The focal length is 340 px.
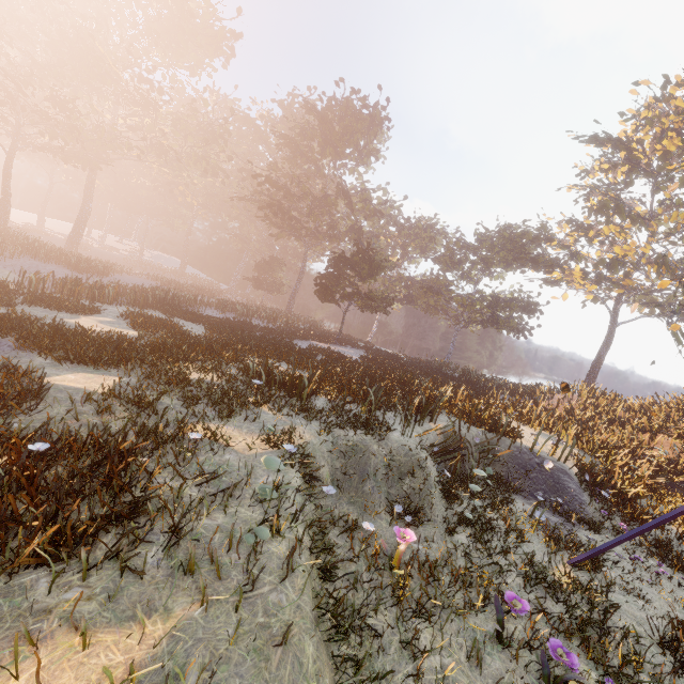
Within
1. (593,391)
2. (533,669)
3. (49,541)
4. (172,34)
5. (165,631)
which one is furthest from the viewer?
(172,34)

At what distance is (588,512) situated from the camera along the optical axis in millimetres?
10289

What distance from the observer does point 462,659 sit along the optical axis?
4.54 metres

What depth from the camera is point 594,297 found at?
139 ft

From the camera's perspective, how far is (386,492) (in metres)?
7.81

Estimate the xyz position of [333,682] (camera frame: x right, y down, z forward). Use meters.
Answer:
(-0.08, 3.58, 3.60)

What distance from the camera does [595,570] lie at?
24.2 ft

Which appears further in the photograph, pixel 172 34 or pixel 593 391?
pixel 172 34

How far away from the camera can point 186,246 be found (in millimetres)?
66500

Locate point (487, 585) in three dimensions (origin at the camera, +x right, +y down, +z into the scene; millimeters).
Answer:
(2593, 4321, 6078)

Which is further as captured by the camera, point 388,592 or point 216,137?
point 216,137

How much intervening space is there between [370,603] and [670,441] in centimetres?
2046

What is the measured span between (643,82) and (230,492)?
45727 millimetres

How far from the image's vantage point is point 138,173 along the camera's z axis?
61.0m

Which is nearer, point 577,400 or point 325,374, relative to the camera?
point 325,374

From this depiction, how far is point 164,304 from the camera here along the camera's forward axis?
2277cm

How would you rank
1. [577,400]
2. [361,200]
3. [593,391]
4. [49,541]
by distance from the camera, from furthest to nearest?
[361,200] > [593,391] > [577,400] > [49,541]

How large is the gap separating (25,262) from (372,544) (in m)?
32.9

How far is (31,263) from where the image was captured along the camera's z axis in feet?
86.6

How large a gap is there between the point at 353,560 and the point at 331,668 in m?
2.05

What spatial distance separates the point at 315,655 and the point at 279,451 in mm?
3733

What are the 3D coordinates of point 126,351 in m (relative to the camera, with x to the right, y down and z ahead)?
(-6.12, 0.26, 9.72)

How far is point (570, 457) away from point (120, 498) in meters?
14.9
